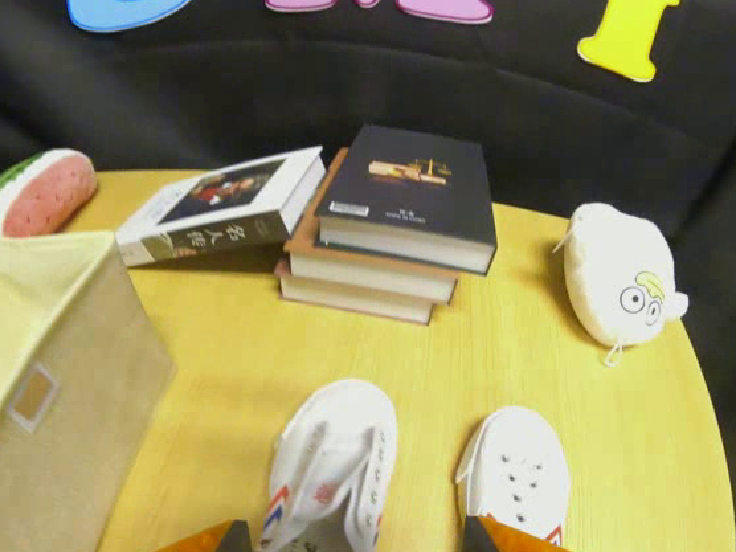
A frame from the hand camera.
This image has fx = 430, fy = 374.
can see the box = Y.
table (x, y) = column 532, row 351
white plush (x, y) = column 624, row 274
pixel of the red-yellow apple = Not found.
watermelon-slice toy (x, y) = column 39, row 193
